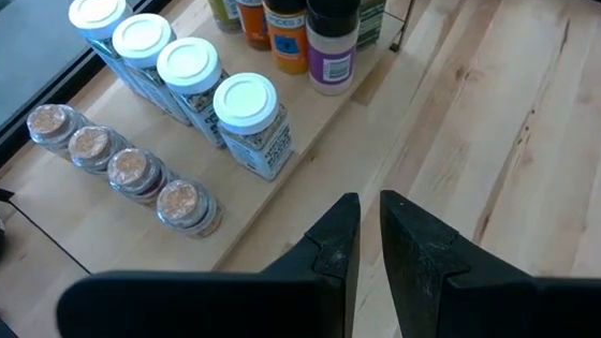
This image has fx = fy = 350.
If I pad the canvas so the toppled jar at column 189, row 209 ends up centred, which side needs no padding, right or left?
right
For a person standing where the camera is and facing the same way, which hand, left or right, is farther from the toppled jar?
right
